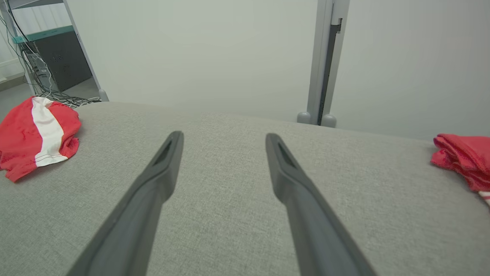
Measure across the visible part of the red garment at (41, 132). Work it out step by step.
Physical size: about 15.9 cm
Endpoints: (5, 169), (67, 107)
Size in the image = sqrt((67 - 5)^2 + (169 - 107)^2) = 88 px
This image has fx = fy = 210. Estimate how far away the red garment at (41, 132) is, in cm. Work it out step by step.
Distance = focal length * physical size / size in the image = 210 * 15.9 / 88 = 37.9 cm
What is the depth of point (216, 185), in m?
0.249
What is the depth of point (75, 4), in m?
0.828
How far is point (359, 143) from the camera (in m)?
0.310
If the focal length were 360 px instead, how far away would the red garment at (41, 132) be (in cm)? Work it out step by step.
Distance = focal length * physical size / size in the image = 360 * 15.9 / 88 = 65.0 cm
